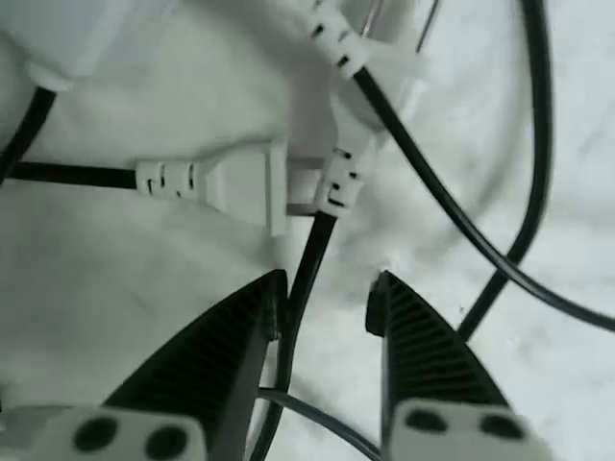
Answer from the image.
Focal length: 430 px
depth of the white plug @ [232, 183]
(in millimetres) 114mm.
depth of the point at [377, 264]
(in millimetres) 130mm.
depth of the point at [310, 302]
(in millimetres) 137mm.
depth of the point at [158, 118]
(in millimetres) 114mm.
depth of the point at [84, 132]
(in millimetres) 116mm.
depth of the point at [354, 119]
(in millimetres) 105mm.
